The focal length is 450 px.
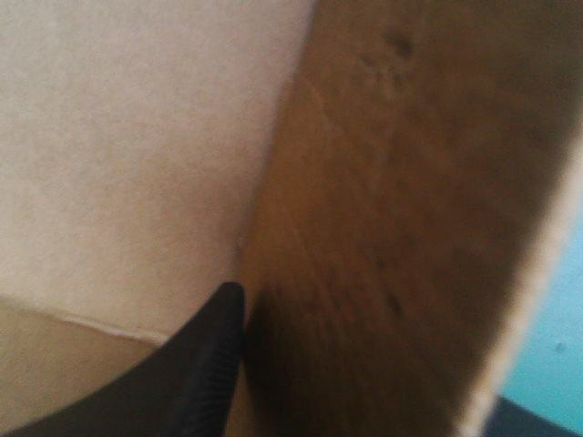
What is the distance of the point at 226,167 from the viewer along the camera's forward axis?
0.17m

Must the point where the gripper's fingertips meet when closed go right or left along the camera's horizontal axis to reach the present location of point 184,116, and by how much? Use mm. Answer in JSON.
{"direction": "left", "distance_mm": 40}

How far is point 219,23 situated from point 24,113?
0.08 metres

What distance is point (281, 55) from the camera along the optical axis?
0.16 m

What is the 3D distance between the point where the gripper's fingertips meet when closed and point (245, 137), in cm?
7.3

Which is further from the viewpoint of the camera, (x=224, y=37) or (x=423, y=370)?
(x=224, y=37)

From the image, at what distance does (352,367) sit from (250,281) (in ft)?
0.23

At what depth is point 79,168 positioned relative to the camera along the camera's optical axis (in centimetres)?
17.3

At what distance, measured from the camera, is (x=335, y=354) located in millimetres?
81

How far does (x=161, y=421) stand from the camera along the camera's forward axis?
61 mm

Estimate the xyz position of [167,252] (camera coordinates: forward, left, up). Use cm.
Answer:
(18.0, 4.9, -2.2)

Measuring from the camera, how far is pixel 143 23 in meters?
0.16

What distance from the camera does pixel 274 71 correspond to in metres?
0.16

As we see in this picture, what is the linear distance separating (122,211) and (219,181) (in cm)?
4.0

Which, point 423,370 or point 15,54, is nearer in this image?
point 423,370

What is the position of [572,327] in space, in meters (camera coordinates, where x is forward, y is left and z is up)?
(0.180, -0.112, -0.052)

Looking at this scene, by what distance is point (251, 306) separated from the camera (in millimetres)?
130

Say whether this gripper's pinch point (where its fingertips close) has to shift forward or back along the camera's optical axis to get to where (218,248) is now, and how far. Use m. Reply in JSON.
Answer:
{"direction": "forward", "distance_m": 0.056}

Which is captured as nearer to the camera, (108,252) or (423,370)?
(423,370)

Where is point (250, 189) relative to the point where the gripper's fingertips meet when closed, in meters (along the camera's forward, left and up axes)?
(0.050, 0.017, 0.035)

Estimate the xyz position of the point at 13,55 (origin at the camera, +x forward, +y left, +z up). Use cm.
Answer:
(16.3, 9.9, 5.1)

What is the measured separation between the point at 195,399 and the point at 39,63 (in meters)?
0.14

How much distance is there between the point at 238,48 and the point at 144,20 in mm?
34

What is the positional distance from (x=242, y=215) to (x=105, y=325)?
0.08m

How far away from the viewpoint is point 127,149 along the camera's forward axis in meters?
0.17
